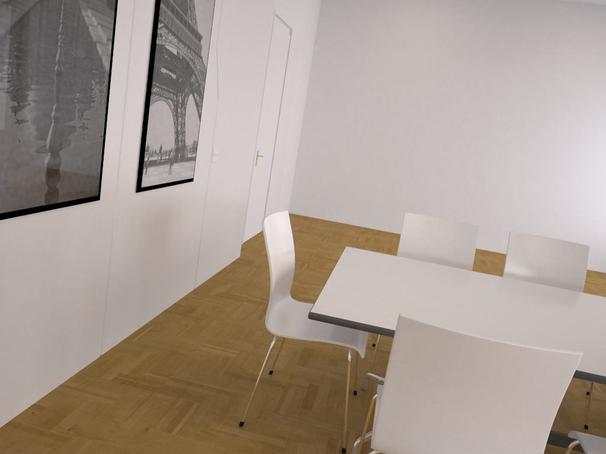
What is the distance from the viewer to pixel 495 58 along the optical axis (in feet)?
23.7

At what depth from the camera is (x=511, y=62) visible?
718 centimetres

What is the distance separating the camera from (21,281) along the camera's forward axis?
2.08 metres

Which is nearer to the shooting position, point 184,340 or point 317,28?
point 184,340

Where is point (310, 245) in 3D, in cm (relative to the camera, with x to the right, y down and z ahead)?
(9, 34, 618)

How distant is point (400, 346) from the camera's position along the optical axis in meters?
1.46

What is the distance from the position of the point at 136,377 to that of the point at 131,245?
716mm

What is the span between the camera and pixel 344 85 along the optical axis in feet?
25.1

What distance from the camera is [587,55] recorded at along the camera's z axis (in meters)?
6.99

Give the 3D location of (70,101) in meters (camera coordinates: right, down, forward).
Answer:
(-0.95, -0.47, 2.15)

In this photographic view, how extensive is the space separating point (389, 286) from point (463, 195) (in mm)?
5536

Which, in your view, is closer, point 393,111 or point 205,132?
point 205,132

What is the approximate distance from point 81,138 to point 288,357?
1.72m

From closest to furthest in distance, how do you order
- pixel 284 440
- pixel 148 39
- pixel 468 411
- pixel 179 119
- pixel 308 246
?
pixel 468 411
pixel 284 440
pixel 148 39
pixel 179 119
pixel 308 246

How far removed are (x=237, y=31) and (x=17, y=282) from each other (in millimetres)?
2579

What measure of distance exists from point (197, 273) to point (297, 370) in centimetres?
140

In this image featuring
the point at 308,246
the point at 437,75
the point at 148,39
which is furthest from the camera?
the point at 437,75

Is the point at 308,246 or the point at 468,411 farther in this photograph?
the point at 308,246

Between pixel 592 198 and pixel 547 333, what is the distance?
601 centimetres

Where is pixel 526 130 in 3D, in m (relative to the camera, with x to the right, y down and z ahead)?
(3.10, -1.19, 7.27)

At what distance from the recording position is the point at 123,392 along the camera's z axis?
2.51 metres

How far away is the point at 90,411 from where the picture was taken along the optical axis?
7.62ft

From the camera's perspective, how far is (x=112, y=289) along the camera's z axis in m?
2.81
